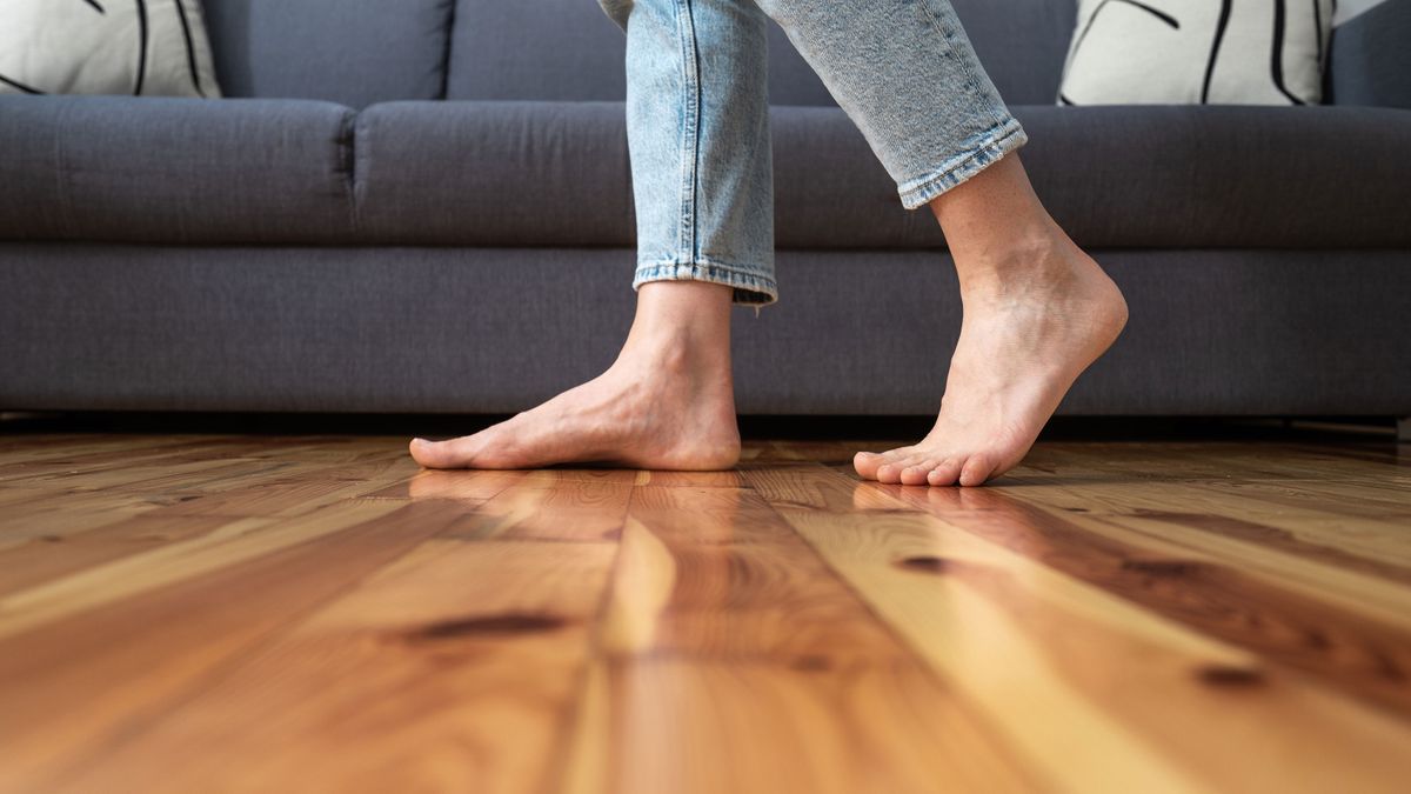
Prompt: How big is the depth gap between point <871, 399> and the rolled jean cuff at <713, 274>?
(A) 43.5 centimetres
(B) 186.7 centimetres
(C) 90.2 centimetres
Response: A

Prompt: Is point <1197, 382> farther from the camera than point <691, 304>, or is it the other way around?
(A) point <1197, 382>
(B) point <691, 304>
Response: A

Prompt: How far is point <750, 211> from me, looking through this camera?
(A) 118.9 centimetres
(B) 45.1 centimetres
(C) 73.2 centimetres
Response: A

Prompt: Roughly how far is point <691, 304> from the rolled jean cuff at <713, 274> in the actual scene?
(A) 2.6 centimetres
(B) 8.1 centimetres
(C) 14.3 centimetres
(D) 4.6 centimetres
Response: A

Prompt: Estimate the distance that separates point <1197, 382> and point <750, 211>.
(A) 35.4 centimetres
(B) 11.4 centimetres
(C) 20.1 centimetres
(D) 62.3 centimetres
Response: D

